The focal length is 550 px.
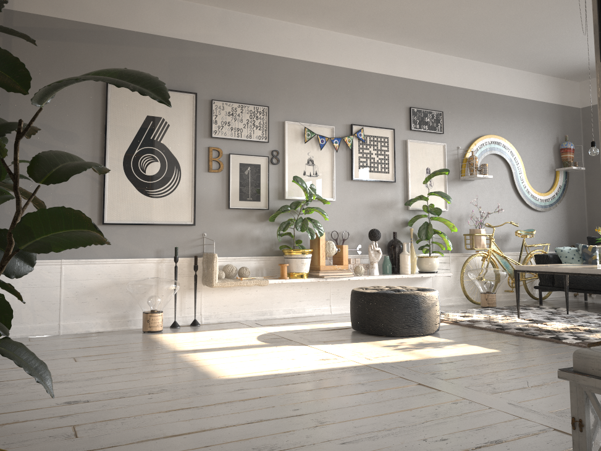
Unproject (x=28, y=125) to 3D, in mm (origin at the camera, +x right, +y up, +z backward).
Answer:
(-500, 183, -989)

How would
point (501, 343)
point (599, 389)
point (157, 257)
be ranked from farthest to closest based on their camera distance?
point (157, 257), point (501, 343), point (599, 389)

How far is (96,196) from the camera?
461 cm

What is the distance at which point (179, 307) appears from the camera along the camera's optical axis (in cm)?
492

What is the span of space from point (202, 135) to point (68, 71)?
126 centimetres

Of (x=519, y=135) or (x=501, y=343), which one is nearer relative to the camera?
(x=501, y=343)

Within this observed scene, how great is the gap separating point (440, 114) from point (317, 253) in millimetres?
2433

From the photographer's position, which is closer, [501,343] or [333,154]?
[501,343]

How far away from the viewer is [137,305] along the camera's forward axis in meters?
4.75

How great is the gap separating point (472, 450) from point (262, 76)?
4.21m

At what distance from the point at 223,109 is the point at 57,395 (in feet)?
10.4

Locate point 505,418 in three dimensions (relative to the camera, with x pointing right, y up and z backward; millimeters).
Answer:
(846, -794, -2315)

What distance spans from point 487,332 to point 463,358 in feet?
3.52

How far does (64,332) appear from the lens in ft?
14.6

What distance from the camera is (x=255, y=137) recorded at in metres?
5.30

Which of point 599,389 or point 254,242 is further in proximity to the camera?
point 254,242

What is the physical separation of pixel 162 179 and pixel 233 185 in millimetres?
678

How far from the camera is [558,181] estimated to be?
7386 mm

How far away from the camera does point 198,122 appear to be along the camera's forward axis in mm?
5051

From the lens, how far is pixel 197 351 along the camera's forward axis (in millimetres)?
3726

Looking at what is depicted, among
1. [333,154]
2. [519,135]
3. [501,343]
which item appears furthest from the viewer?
[519,135]

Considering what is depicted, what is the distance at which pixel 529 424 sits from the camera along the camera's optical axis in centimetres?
223

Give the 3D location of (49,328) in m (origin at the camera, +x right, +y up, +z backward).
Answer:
(-2.01, -0.82, -4.41)
